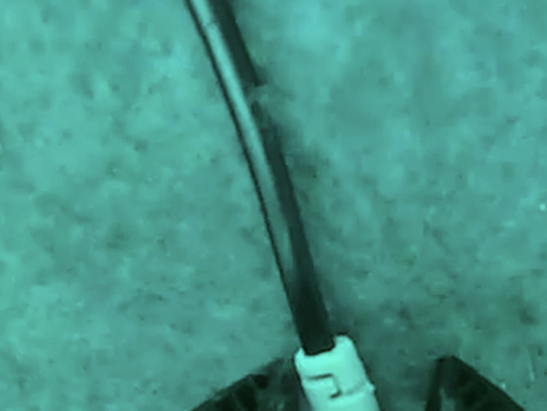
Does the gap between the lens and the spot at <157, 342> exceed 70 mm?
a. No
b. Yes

b

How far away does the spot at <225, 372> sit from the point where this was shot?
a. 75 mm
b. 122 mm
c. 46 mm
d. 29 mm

b

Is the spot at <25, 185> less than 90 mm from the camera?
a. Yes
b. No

b

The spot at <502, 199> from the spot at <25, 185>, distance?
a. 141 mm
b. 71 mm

b

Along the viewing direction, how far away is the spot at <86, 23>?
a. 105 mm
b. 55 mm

a

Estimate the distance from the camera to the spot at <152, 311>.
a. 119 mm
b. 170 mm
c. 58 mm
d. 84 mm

a

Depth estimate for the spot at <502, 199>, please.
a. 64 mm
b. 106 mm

b

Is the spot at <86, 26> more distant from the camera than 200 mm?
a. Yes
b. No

b

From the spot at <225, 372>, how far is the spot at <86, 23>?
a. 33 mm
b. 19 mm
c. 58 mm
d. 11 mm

c

